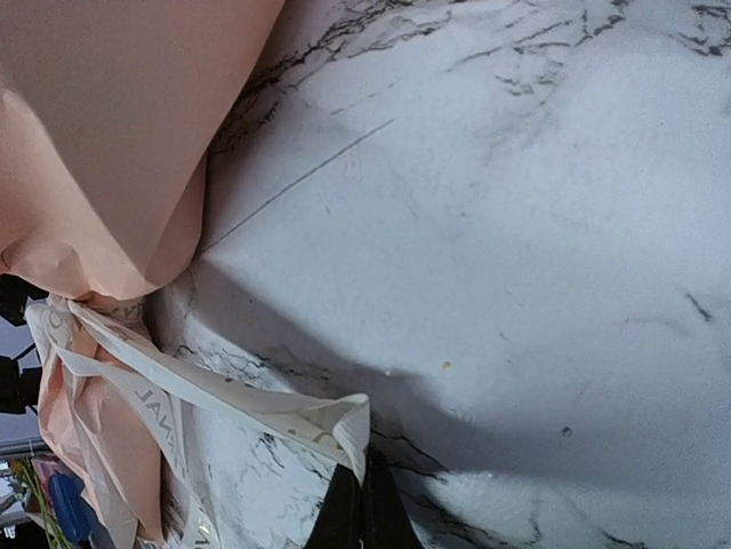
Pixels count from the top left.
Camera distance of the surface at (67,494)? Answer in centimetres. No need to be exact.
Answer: It's roughly 58 cm from the lens.
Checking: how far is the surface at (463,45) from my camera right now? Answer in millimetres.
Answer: That's 79 mm.
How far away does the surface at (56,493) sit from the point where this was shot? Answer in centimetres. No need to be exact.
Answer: Somewhere near 58 cm.
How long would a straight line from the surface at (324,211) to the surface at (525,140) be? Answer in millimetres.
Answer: That's roughly 56 mm.
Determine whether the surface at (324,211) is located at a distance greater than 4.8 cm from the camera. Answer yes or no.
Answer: yes
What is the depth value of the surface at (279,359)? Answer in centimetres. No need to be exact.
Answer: About 12 cm.
